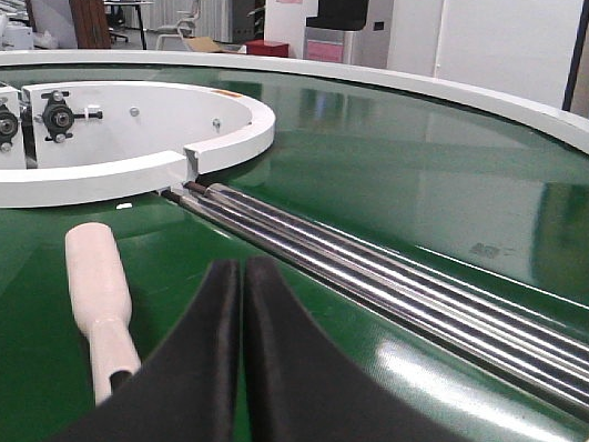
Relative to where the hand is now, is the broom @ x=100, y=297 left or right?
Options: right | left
left
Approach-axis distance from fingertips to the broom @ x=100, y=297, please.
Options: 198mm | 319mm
198mm
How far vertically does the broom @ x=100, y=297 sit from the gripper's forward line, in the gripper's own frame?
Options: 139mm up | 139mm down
139mm down
